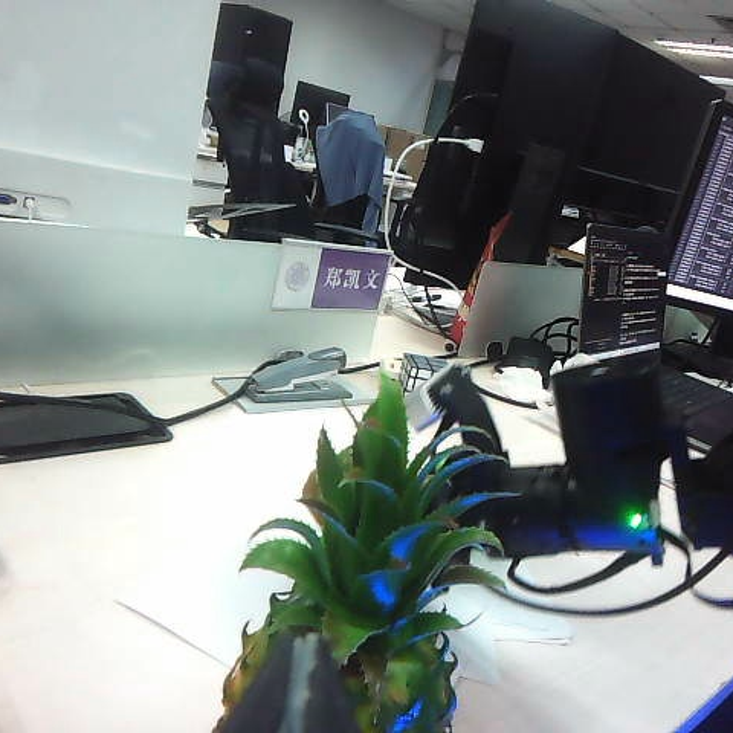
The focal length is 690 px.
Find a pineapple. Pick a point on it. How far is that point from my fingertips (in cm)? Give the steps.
Where the fingertips would meet: at (302, 646), depth ≈ 9.5 cm
Pineapple: at (368, 568), depth ≈ 25.5 cm
Forward = object depth − fingertip depth = 25.5 − 9.5 = 16.0 cm
Right of the fingertips ≈ 0.9 cm
Down from the fingertips ≈ 3.6 cm
Total distance = √(forward² + right² + down²) = √(16.0² + 0.9² + 3.6²) = 16.4 cm
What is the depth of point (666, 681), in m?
0.49
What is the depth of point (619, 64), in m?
1.31
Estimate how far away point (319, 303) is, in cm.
89.9
